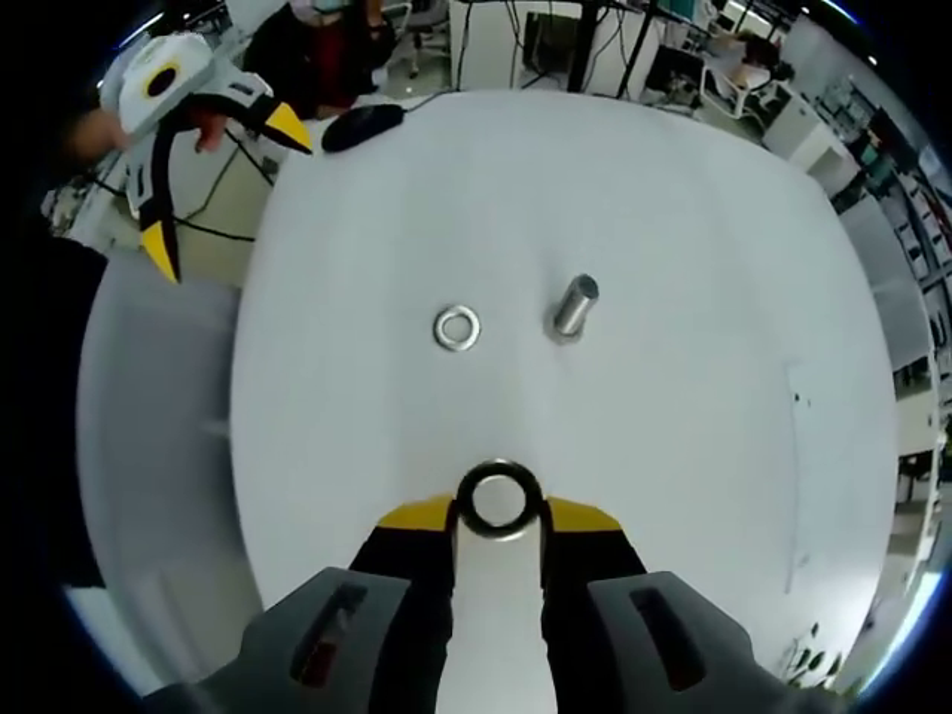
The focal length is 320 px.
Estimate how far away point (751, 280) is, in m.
0.260
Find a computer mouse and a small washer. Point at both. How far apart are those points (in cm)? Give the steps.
Computer mouse: pixel (359, 125), depth ≈ 27.4 cm
Small washer: pixel (457, 345), depth ≈ 23.4 cm
Offset in the image plane ≈ 30.1 cm
Depth offset = 27.4 - 23.4 = 4.0 cm
Total distance = √(offset in the image plane² + depth offset²) = √(30.1² + 4.0²) = 30.4 cm
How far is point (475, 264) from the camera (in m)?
0.252
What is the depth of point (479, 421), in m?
0.222
